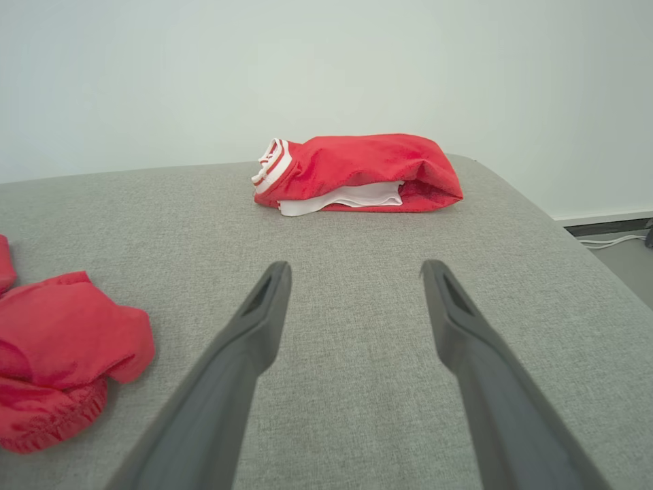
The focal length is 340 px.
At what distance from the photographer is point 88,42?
1.616 ft

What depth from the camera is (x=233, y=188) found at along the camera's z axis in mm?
379

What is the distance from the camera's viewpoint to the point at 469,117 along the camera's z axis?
2.089ft

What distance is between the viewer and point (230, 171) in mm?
420

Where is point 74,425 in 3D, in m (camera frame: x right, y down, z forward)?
(-0.124, 0.088, 0.166)

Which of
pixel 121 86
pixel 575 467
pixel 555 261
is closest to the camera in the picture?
pixel 575 467

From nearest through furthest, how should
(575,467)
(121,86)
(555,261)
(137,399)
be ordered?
(575,467) → (137,399) → (555,261) → (121,86)

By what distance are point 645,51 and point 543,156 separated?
25.9 centimetres

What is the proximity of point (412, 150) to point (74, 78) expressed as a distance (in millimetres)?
531

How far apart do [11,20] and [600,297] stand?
0.780 metres

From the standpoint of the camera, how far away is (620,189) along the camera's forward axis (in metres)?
0.790

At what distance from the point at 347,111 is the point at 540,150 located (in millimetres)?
440

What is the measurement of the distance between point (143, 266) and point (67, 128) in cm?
44.8

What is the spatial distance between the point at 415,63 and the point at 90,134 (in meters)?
0.562

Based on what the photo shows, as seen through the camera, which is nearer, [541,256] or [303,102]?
[541,256]

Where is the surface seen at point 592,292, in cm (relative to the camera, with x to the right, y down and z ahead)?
(20.8, 3.7, 25.0)

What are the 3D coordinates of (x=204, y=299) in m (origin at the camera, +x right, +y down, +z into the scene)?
(-0.087, 0.039, 0.245)

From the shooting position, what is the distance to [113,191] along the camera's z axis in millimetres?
388

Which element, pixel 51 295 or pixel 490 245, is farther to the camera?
pixel 490 245

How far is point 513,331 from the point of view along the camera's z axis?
22.2cm

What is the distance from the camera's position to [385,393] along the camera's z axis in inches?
7.63

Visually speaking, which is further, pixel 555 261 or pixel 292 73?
pixel 292 73

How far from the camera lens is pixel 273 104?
1.885ft
